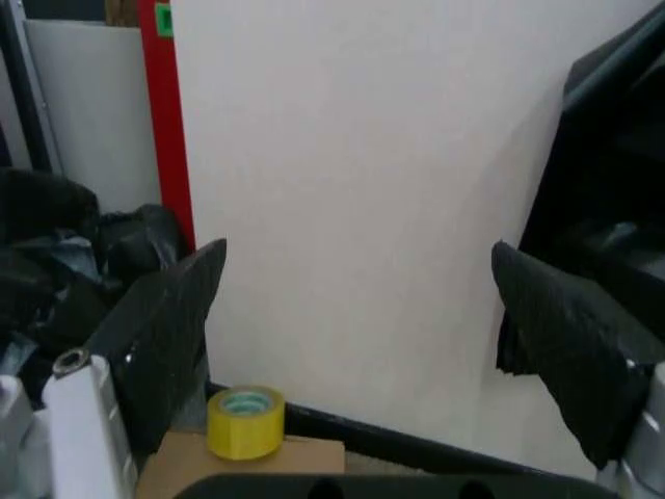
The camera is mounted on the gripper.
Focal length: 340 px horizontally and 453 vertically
Query: What's the camera depth reading for pixel column 469, row 149? Use inches.
Result: 16.0 inches
Query: How far is pixel column 606, row 327 from me, looking through this camera? Use inches.
Result: 3.2 inches
Query: Pixel column 245, row 67: less than 30 inches from camera?
Result: yes
Query: Which object has the greater depth, pixel column 372, row 130 or pixel column 175, row 286?
Result: pixel column 372, row 130
Query: Give me the depth of pixel column 334, row 412. Use inches.
Result: 22.9 inches
Query: distance camera pixel column 150, row 174
Use inches.
Result: 28.9 inches
